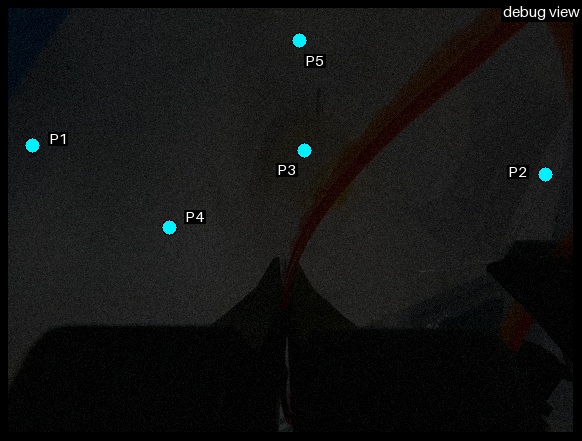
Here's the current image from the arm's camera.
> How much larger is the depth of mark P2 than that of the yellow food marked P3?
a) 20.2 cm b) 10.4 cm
a)
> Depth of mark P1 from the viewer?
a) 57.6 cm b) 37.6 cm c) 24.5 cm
c)
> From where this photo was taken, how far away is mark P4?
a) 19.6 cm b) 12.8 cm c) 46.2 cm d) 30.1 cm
d)
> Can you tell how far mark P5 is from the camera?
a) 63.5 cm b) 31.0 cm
b)
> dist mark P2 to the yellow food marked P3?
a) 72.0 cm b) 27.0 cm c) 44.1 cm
c)
